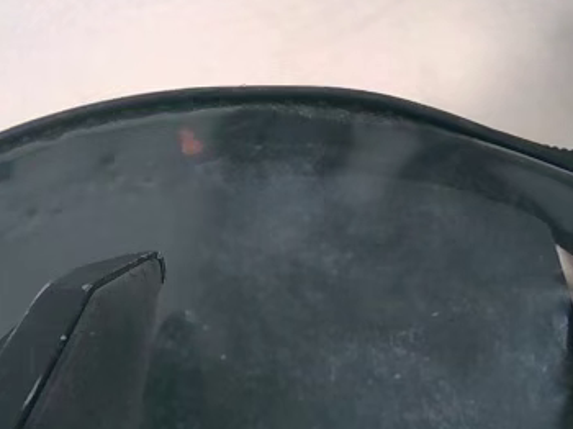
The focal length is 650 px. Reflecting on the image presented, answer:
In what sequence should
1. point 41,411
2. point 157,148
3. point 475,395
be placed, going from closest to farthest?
point 41,411 → point 475,395 → point 157,148

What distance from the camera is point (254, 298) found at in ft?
0.379

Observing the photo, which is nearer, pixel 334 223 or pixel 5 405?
pixel 5 405

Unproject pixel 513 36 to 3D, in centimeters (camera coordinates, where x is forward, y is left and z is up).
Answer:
(15.3, -5.5, 4.3)

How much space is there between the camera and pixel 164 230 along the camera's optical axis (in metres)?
0.128

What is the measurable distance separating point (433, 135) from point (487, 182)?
0.014 metres

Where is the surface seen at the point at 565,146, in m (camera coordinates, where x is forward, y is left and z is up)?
(0.134, -0.059, 0.014)

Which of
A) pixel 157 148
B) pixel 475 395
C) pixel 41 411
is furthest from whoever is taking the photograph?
pixel 157 148

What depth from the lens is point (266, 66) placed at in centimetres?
16.6

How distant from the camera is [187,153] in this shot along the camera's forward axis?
0.451 feet

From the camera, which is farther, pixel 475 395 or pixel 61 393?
pixel 475 395

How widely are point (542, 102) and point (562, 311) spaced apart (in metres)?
0.055

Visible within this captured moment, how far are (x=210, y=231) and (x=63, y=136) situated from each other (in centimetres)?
4.3

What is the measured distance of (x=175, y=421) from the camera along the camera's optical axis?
0.340 ft

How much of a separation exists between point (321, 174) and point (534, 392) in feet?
0.187

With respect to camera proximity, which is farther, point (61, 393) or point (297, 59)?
point (297, 59)

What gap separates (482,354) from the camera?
10.2 cm

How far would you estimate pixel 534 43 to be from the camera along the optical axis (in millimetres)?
150

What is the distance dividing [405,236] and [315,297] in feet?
0.066

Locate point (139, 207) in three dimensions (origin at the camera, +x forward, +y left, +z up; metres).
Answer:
(0.132, 0.029, 0.002)

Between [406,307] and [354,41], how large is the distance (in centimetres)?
8.1

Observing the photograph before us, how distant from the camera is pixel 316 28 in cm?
17.1

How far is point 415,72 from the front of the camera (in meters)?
0.153
